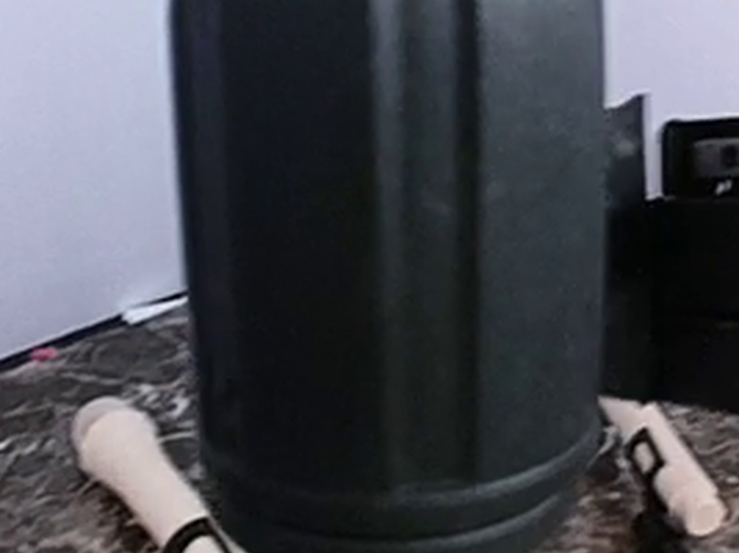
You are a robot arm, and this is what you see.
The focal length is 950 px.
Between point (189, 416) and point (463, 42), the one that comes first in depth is point (463, 42).
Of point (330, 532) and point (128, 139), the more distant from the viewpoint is point (128, 139).
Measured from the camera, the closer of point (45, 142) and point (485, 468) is point (485, 468).
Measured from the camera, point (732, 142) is 8.0 inches away.
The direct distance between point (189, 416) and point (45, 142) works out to 8.4 inches.
